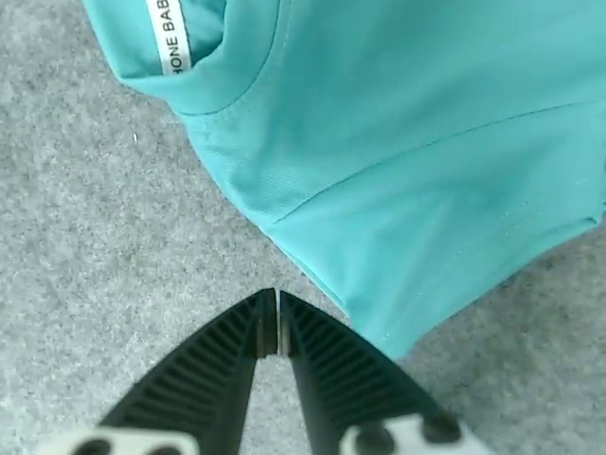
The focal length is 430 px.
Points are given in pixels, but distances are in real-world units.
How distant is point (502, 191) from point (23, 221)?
0.19 meters

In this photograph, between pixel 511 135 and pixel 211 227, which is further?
pixel 211 227

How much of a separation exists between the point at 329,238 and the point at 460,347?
0.268ft

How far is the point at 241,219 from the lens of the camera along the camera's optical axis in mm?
173

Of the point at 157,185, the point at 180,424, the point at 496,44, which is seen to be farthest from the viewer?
the point at 157,185

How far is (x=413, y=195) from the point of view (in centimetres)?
15.2

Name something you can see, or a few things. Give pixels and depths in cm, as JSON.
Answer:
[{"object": "teal shirt", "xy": [397, 143], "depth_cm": 14.9}]

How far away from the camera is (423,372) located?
0.621ft

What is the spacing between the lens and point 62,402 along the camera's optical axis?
0.20m

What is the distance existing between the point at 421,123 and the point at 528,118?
1.43 inches

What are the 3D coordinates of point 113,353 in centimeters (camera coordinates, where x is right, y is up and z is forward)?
(-8.4, -5.5, 19.2)

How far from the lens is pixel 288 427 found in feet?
0.65

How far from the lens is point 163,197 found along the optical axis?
170 millimetres

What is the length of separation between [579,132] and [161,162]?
5.96 inches

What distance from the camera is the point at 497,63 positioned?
5.62 inches

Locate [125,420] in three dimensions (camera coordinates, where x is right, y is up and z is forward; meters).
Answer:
(-0.033, -0.036, 0.080)

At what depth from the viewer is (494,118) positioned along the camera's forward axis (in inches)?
5.80

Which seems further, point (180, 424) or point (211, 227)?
point (211, 227)
